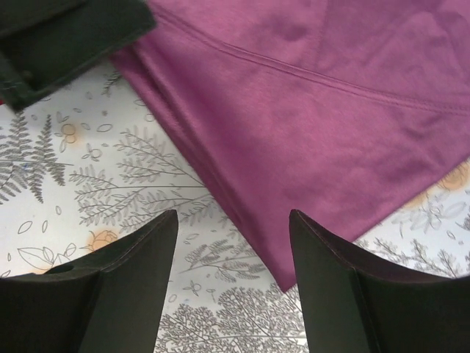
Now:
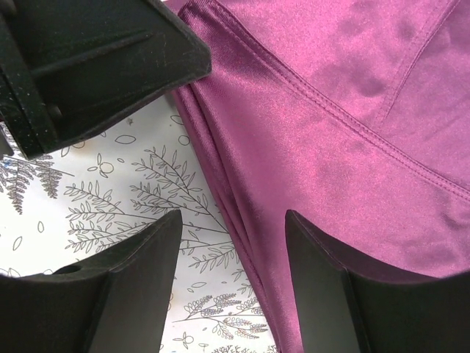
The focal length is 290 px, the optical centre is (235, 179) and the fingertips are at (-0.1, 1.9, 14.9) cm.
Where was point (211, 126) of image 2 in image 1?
[166, 97]
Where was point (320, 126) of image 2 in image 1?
[257, 77]
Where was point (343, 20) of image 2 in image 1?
out of view
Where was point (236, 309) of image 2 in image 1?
[230, 253]
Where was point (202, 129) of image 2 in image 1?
[158, 103]
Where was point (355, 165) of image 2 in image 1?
[301, 103]
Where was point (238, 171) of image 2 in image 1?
[198, 129]
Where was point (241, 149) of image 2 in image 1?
[195, 109]
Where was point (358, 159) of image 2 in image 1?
[302, 97]
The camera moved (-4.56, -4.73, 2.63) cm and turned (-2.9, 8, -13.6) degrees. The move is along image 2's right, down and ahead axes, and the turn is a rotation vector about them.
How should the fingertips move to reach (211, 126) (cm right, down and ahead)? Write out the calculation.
Match in image 1: (166, 97)
Lens distortion: small
With the camera's turn undone = (166, 97) rotated by (2.9, -8, 13.6) degrees = (145, 58)
Shift in y = 58 - 126 = -68 px
Pixels from centre = 58 - 179 = -121 px
Depth = (focal length · move down - pixels from centre · move ahead) / shift = (290 · (-4.73) - (-121) · 2.63) / (-68) = (-1371.7 - (-318.23)) / (-68) = -1053.47 / (-68) = 15.5 cm
Right of the camera = (x - centre x) · depth / focal length = (211 - 235) · 15.5 / 290 = -1.3 cm
Down from the camera = (y - centre y) · depth / focal length = (126 - 179) · 15.5 / 290 = -2.8 cm
Offset = (right, down, depth) - fingertips = (-1.3, -2.8, 15.5) - (-0.1, 1.9, 14.9) = (-1.2, -4.7, 0.6) cm
Would the fingertips close on that exact spot? no
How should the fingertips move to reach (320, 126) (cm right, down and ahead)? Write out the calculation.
Match in image 1: (257, 77)
Lens distortion: small
With the camera's turn undone = (257, 77) rotated by (2.9, -8, 13.6) degrees = (242, 64)
Shift in x = 242 - 320 = -78 px
Pixels from centre = 242 - 235 = 7 px
Depth = (focal length · move right - pixels from centre · move ahead) / shift = (290 · (-4.56) - 7 · 2.63) / (-78) = (-1322.4 - 18.41) / (-78) = -1340.81 / (-78) = 17.2 cm
Right of the camera = (x - centre x) · depth / focal length = (320 - 235) · 17.2 / 290 = 5.0 cm
Down from the camera = (y - centre y) · depth / focal length = (126 - 179) · 17.2 / 290 = -3.1 cm
Offset = (right, down, depth) - fingertips = (5.0, -3.1, 17.2) - (-0.1, 1.9, 14.9) = (5.1, -5.0, 2.3) cm
Would the fingertips close on that exact spot? no
